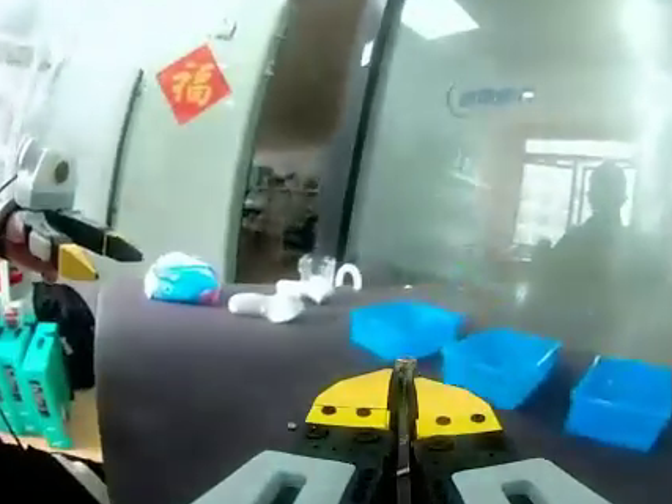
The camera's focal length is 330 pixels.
From the viewpoint of this photo, the surface at (406, 254) is 0.859 m away.
In terms of distance to the camera, between the surface at (513, 120) and the surface at (178, 336) the larger belongs to the surface at (513, 120).
The distance from the camera to the surface at (556, 59) is 0.509 m.
